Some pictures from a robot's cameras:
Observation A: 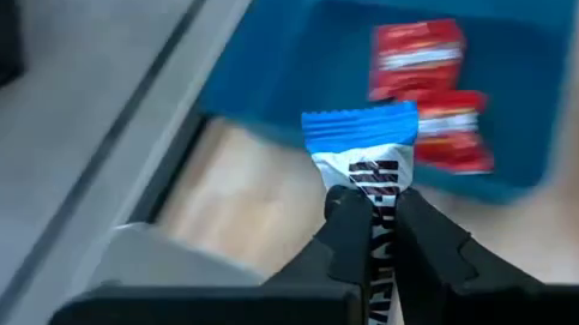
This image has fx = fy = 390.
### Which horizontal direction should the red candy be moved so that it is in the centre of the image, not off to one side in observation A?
Left

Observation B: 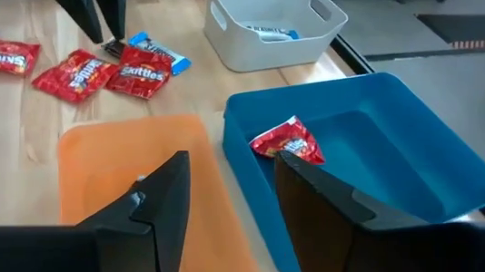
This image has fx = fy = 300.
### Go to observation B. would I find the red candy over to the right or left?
Left

